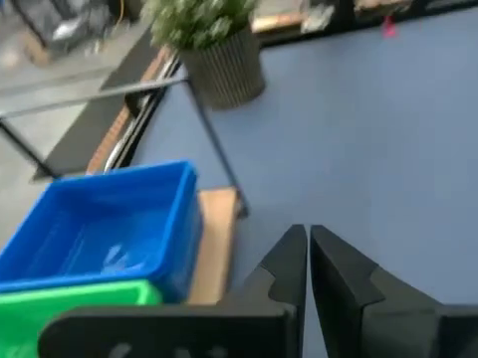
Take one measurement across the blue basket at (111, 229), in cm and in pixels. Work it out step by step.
True size ≈ 17.3 cm
Opposite edges: (22, 224), (201, 232)
Size in pixels = √((201 − 22)² + (232 − 224)²) = 179 px
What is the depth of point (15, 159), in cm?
210.7
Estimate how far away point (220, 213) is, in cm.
36.4
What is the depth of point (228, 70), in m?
0.51
